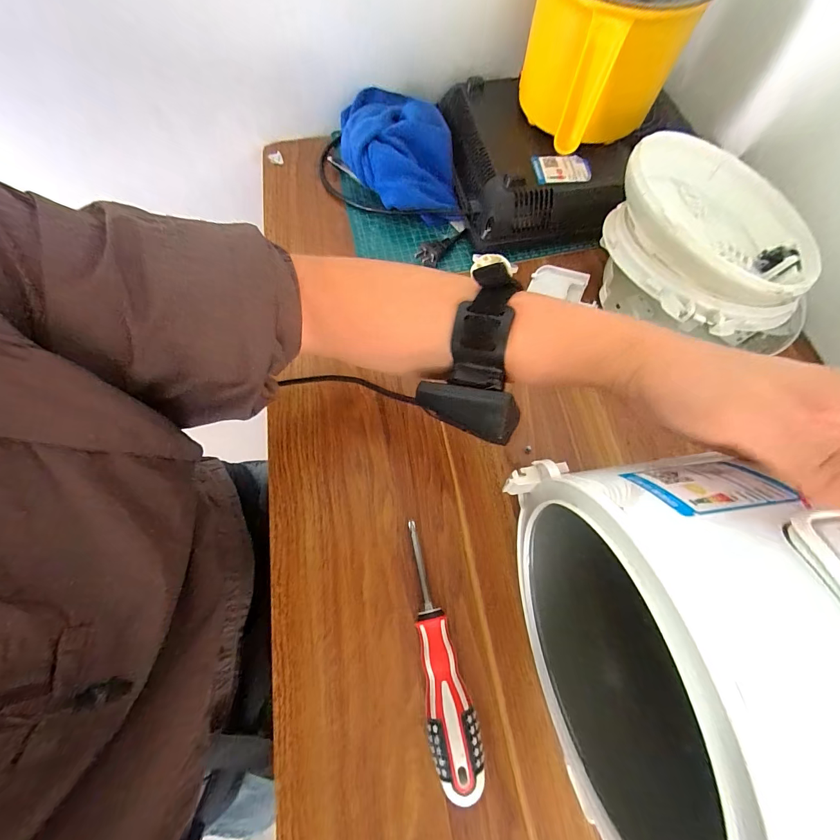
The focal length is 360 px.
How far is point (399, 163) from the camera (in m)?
0.44
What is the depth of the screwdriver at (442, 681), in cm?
28.3
